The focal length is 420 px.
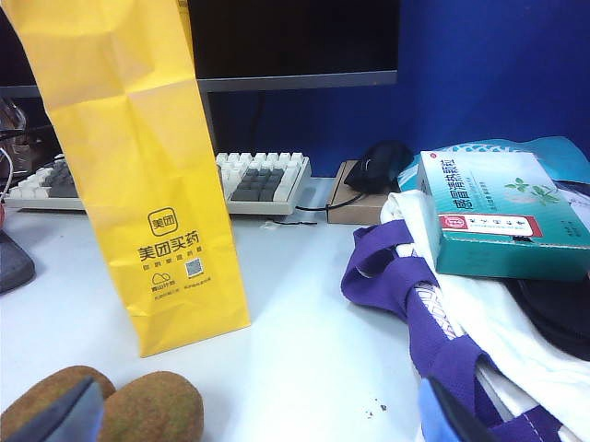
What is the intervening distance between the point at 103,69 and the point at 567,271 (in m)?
0.348

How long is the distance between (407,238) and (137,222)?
222 mm

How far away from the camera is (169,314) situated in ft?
1.116

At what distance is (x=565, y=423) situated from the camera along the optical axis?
22.0 centimetres

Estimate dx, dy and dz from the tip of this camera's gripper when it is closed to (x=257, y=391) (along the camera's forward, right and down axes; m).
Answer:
(0.216, -0.023, 0.091)

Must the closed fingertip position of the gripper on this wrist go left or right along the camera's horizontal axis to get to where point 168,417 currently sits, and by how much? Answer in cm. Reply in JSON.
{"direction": "left", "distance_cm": 6.7}

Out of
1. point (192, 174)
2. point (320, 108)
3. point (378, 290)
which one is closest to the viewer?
point (192, 174)

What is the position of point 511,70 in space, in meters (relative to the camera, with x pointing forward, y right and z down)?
(0.575, 0.287, -0.204)

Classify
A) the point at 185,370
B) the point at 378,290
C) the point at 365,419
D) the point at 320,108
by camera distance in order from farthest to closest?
the point at 320,108, the point at 378,290, the point at 185,370, the point at 365,419

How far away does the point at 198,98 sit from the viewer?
29.2 cm

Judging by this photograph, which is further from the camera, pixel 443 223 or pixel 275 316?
pixel 275 316

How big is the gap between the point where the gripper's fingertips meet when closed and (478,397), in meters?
0.199

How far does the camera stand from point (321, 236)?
0.522 metres

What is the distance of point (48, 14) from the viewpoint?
24.0 centimetres

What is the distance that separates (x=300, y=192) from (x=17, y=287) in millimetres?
357

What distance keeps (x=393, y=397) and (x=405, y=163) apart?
1.151 feet

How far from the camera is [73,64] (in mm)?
254

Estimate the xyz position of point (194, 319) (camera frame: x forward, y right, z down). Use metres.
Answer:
(0.352, -0.088, 0.084)

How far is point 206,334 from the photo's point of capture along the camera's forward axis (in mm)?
363

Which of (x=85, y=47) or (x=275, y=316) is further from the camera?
(x=275, y=316)

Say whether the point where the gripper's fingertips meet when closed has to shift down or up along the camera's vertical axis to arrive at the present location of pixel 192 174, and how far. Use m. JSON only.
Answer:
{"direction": "up", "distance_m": 0.070}

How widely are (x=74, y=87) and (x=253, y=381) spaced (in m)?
0.238

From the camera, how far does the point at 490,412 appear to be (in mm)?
242

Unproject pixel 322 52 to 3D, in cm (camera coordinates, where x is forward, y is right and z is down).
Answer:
(50.0, 2.6, -20.0)

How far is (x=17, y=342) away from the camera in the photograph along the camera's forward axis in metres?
0.378

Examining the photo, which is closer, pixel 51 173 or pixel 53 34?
pixel 53 34

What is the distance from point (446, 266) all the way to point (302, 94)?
403mm
